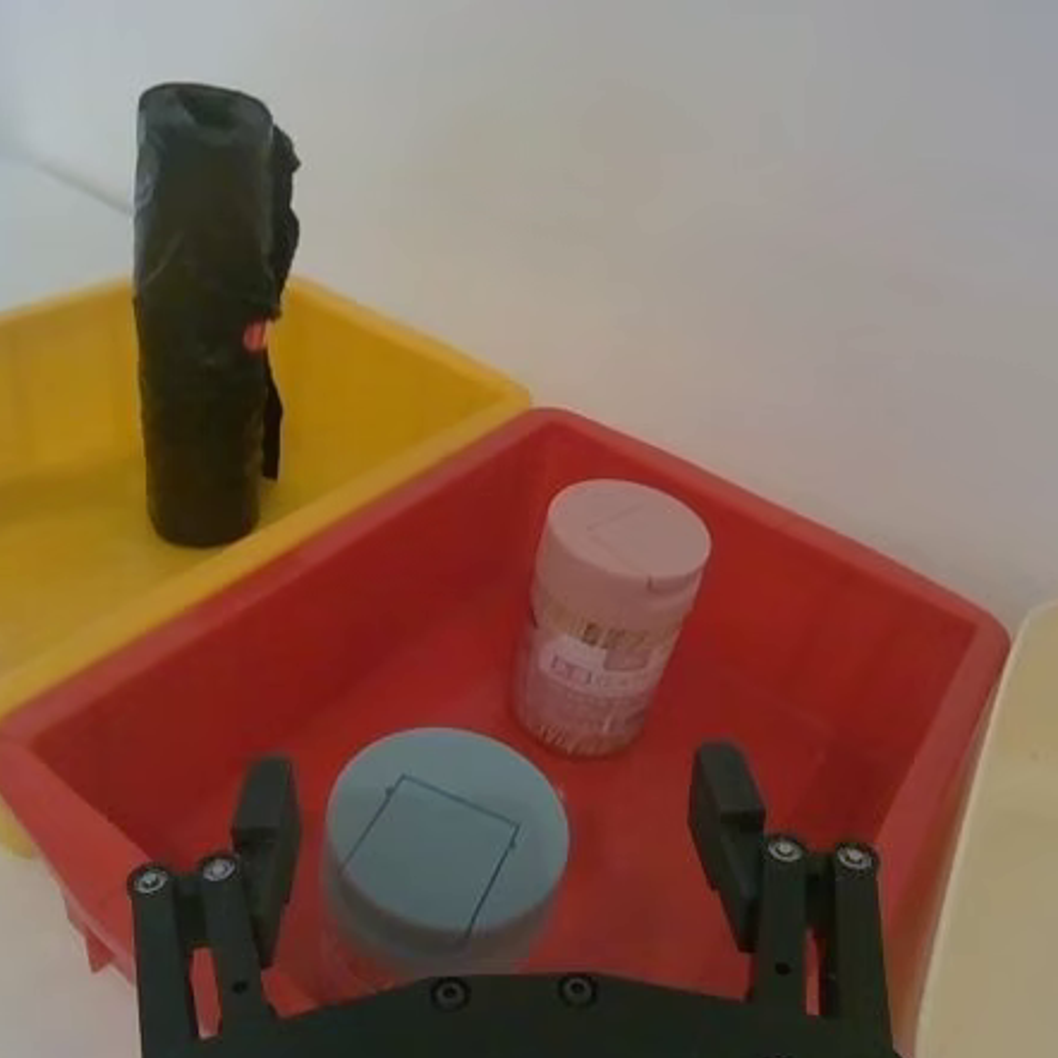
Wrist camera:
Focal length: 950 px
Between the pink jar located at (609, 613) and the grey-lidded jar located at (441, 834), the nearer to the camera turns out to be the grey-lidded jar.
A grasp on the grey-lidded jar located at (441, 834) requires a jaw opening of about 48 mm.
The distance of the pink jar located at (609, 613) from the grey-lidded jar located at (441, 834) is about 107 mm.
